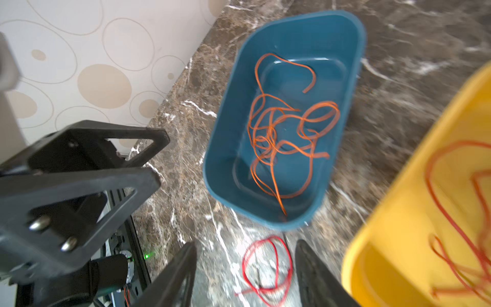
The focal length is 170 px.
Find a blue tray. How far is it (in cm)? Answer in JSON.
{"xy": [321, 40], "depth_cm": 23.3}
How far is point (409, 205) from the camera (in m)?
0.175
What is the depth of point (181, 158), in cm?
36.8
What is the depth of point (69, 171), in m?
0.142
